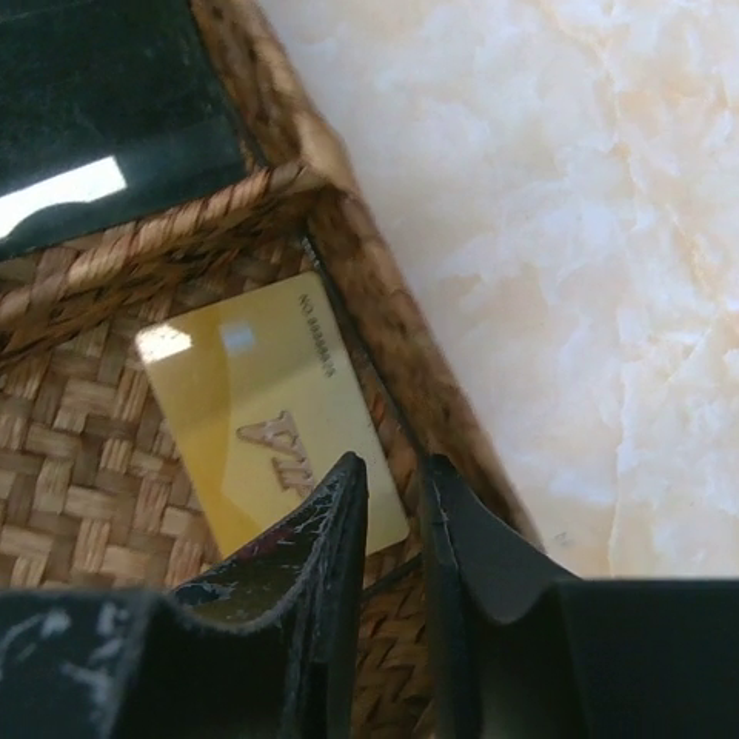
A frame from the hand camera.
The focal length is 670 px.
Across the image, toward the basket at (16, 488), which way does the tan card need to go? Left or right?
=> left
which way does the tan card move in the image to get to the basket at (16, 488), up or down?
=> down
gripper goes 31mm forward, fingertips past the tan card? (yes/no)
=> no
